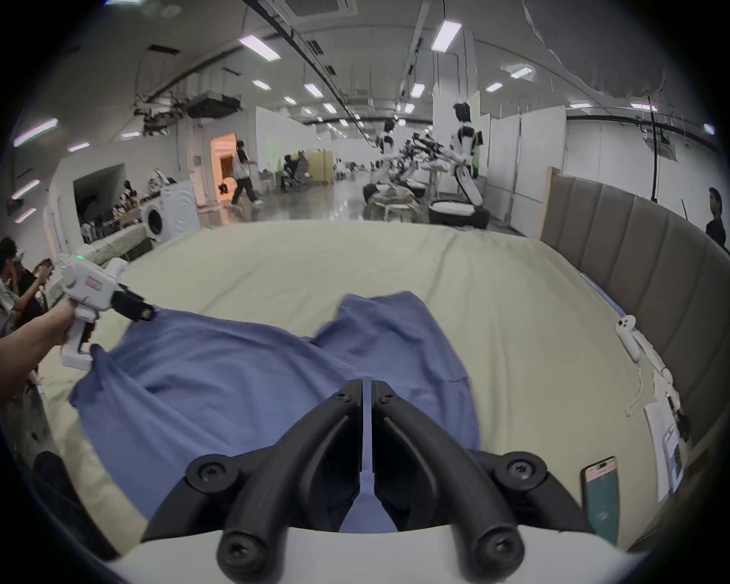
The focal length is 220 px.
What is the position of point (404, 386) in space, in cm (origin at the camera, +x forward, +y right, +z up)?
(23.9, 4.7, -11.1)

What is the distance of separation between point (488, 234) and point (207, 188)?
27.282 feet

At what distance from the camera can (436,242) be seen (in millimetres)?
683

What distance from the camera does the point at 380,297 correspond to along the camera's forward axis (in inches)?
15.15

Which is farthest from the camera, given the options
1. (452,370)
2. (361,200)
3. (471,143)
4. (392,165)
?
(361,200)

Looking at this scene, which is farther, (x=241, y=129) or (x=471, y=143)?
(x=241, y=129)

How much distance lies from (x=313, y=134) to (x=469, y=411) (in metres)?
8.769

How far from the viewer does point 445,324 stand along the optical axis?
338 millimetres

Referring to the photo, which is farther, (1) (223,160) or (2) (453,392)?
(1) (223,160)

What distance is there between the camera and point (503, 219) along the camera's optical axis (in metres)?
2.806

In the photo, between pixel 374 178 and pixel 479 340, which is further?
pixel 374 178

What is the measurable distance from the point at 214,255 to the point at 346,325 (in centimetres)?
58.5

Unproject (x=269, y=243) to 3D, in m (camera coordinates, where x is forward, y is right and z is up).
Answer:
(0.675, -0.322, 0.164)

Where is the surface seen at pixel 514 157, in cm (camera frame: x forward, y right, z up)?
(222.5, 216.6, 194.5)

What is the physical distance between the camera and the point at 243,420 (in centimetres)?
19.0

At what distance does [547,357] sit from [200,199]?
332.92 inches

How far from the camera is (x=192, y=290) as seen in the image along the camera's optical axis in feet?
1.371

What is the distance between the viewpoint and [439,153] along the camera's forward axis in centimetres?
180.2

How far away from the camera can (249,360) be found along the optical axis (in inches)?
10.30

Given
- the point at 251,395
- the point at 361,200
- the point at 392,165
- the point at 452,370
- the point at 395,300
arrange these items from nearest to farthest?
1. the point at 251,395
2. the point at 452,370
3. the point at 395,300
4. the point at 392,165
5. the point at 361,200

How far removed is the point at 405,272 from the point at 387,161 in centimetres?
348.4

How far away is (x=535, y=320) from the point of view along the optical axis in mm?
336

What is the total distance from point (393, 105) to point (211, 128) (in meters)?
6.428
